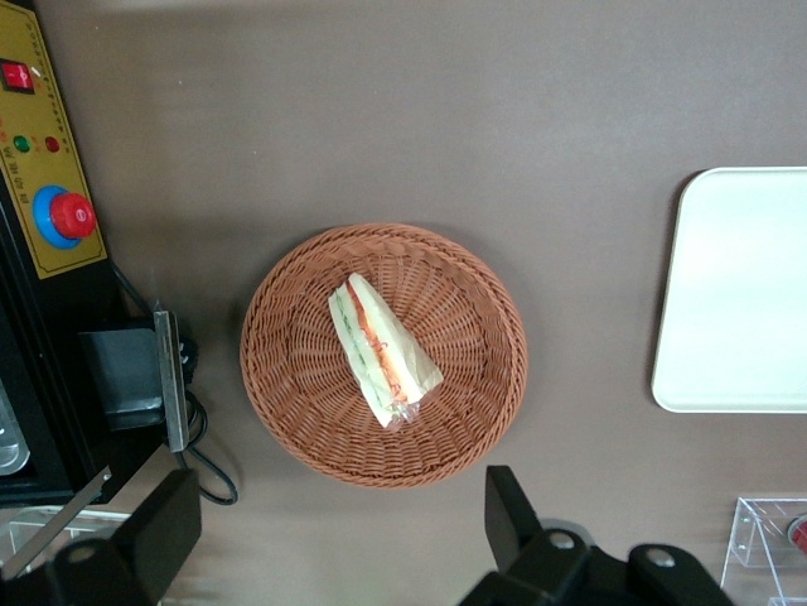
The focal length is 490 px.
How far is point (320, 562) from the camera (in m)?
0.654
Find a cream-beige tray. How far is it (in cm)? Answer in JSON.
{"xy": [744, 291], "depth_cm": 51.1}
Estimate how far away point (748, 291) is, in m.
0.511
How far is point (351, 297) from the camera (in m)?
0.486
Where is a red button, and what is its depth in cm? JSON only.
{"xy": [75, 216], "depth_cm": 44.6}
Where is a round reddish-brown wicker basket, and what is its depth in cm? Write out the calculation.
Location: (303, 429)
Opposite edges: (240, 356), (526, 356)
Size in pixels = 526 - 240 = 286 px
True size ≈ 29.1 cm
Depth = focal length * true size / size in pixels = 490 * 29.1 / 286 = 49.9 cm
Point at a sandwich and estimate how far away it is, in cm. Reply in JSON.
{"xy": [382, 350], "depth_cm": 45.0}
